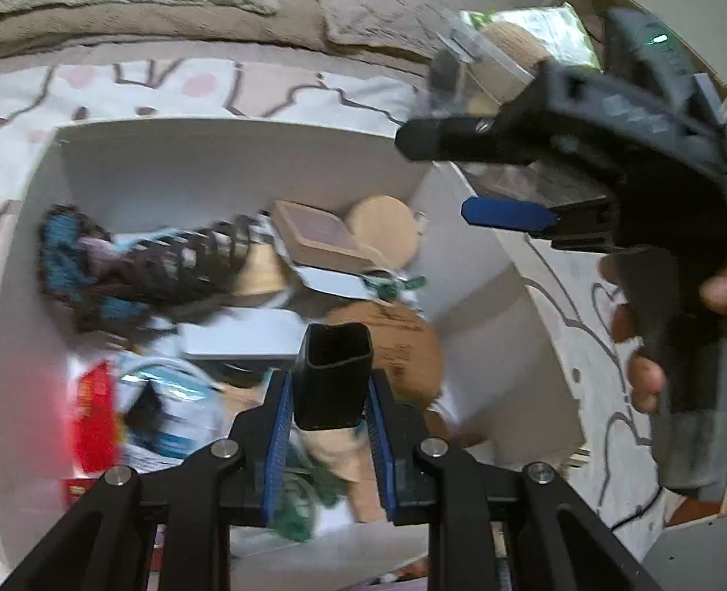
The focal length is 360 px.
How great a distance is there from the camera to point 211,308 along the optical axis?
22.3cm

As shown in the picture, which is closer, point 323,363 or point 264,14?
point 323,363

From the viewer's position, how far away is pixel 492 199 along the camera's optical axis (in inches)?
8.13

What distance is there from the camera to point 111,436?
0.487 feet

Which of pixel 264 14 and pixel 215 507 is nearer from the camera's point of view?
pixel 215 507

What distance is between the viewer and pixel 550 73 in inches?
2.97

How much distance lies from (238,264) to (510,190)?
438 mm

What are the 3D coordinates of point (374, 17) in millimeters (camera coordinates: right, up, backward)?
(40, 561, -557)

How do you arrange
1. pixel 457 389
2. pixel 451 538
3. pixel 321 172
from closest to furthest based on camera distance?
pixel 451 538 → pixel 321 172 → pixel 457 389

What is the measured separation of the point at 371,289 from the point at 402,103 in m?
0.424

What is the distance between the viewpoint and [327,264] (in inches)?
10.21

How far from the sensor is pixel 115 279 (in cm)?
17.8

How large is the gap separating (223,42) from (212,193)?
0.441m

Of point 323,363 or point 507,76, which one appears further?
point 507,76

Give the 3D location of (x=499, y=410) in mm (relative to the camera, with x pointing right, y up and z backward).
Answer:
(108, -89, -255)

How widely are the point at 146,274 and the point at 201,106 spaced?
281 mm

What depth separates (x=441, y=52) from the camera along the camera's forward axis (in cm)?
44.8

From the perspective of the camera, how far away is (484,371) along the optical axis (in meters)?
0.270

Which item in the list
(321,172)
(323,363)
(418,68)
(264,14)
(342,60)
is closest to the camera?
(323,363)

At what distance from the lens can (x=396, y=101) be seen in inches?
21.31

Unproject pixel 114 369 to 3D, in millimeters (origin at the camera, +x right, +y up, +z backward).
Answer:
(-146, -45, -170)

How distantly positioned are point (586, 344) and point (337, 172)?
420mm

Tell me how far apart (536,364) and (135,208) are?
322 millimetres
